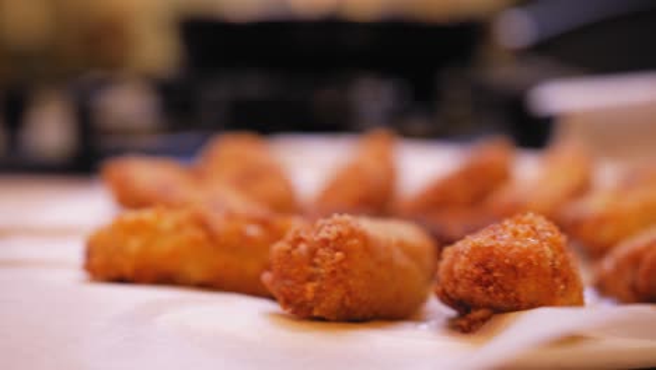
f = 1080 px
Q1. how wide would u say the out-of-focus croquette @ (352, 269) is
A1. I'd say 3.1cm.

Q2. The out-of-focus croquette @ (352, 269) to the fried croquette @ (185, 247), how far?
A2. My estimate is 6.7cm.

